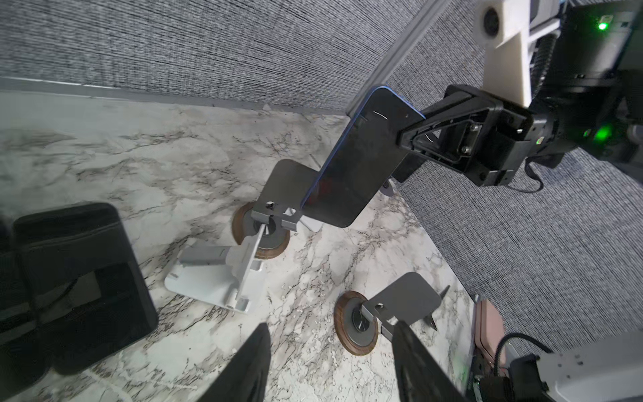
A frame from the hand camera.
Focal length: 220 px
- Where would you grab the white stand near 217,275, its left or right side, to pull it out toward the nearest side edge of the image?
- left
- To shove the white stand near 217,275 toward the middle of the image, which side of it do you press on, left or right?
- left
